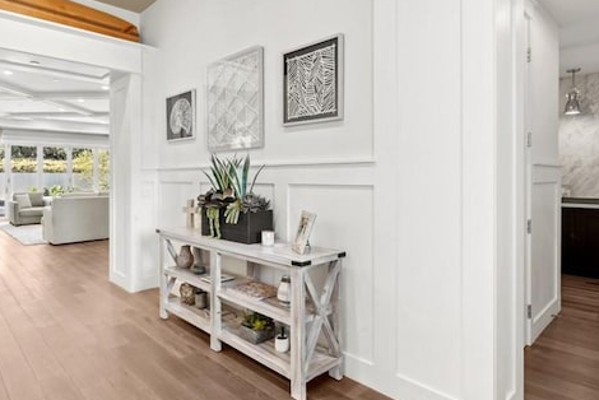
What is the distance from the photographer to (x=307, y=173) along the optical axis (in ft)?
7.84

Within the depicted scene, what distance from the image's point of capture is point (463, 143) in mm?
1724

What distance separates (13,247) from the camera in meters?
5.91

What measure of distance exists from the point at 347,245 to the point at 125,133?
2734 mm

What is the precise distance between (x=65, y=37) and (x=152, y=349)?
8.96ft

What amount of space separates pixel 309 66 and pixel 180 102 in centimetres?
166

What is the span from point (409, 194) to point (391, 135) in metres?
0.31

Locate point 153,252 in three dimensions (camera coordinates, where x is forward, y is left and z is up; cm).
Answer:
(387, 148, -53)

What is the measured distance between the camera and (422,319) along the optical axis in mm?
1924

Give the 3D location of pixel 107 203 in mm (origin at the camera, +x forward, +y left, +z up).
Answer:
(6565, 3362, -48)

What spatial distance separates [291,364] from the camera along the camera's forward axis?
204 centimetres

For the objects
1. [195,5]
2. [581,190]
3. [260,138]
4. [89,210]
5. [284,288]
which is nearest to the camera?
[284,288]

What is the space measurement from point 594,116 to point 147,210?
542cm

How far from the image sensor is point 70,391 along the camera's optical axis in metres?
2.02

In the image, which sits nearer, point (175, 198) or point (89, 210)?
point (175, 198)

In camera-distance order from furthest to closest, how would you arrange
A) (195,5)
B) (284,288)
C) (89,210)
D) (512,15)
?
1. (89,210)
2. (195,5)
3. (284,288)
4. (512,15)

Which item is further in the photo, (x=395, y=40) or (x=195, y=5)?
(x=195, y=5)

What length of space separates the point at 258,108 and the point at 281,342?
1530mm

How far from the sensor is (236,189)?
2571mm

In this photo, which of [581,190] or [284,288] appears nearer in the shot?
[284,288]

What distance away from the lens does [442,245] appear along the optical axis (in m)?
1.83

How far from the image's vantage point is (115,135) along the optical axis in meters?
3.96

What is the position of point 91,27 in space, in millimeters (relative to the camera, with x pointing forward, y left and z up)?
(3409, 1968, 1630)
